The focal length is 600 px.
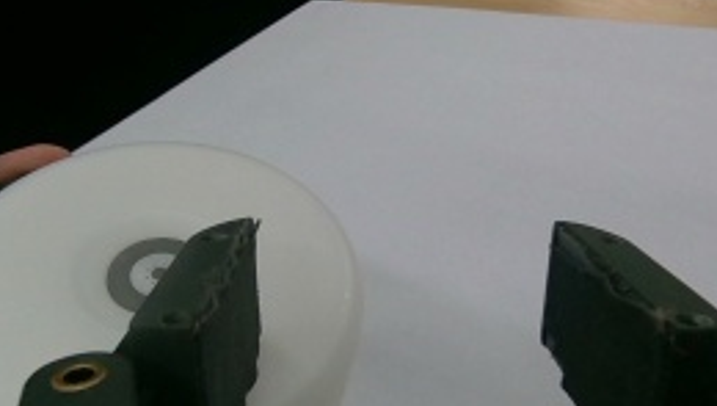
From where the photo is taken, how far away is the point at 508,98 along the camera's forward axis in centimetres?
37.8

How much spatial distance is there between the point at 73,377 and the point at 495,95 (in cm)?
35.3

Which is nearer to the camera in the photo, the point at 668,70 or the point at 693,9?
the point at 668,70

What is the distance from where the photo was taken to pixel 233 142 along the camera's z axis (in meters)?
0.421

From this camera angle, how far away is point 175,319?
7.0 cm

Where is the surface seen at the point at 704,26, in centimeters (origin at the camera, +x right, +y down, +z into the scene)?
(23.9, -12.2, 42.1)

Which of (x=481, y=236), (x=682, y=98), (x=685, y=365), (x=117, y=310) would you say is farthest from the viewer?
(x=682, y=98)

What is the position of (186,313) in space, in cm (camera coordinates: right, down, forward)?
(-2.0, 1.3, 7.0)

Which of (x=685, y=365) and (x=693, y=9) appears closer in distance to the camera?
(x=685, y=365)

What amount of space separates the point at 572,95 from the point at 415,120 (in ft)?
0.314

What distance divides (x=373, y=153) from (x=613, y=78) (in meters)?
0.153

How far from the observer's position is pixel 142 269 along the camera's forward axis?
0.431 ft

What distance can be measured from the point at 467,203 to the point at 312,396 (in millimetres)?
209

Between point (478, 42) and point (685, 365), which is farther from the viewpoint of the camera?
point (478, 42)

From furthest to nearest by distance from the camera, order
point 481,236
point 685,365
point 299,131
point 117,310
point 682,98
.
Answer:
point 299,131
point 682,98
point 481,236
point 117,310
point 685,365

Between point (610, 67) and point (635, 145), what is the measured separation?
0.282ft

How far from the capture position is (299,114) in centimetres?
42.9

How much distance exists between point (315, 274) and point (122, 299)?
0.041m

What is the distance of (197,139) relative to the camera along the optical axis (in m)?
0.440

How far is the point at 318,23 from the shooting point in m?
0.562

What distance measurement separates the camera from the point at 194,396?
0.226 ft

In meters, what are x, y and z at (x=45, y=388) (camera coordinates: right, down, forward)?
(-0.033, 0.020, 0.063)

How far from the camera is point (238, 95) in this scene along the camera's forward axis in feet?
1.584
